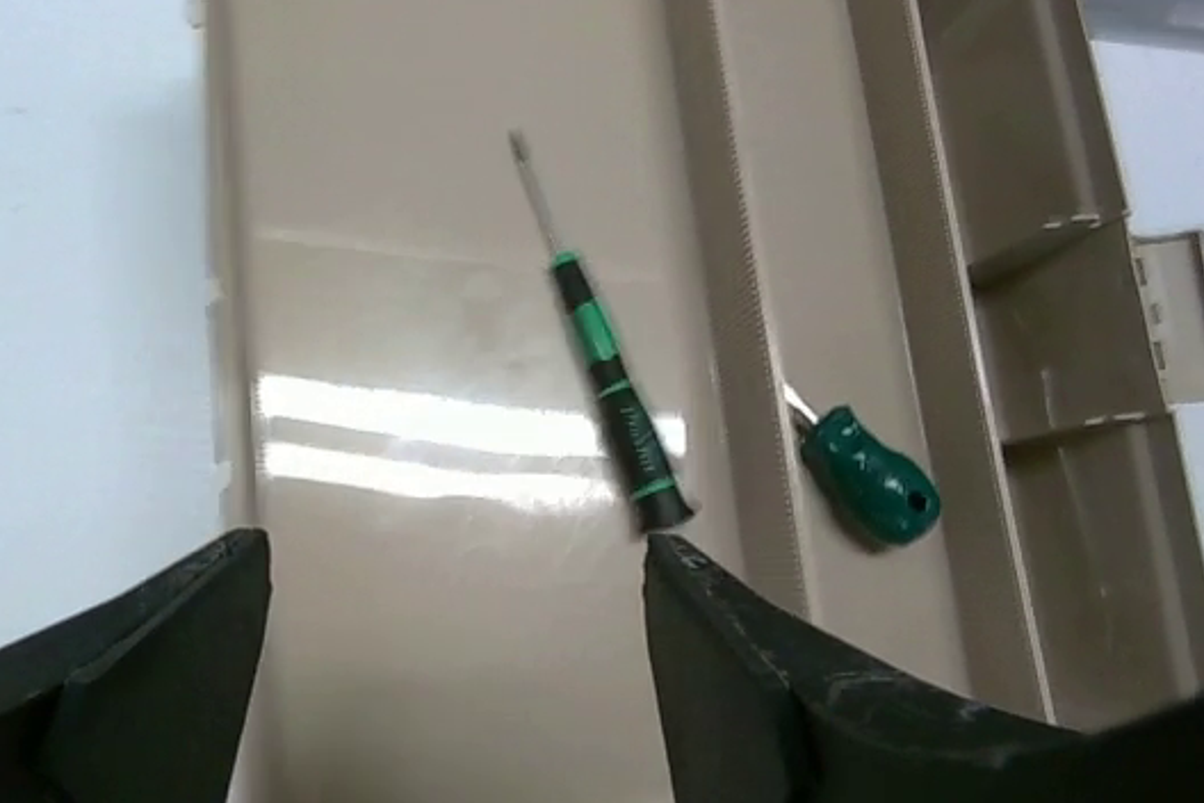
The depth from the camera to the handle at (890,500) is 351 mm.
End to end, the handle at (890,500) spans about 59 mm.
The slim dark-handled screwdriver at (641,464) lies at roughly 295 mm from the camera.
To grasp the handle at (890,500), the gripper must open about 32 mm.
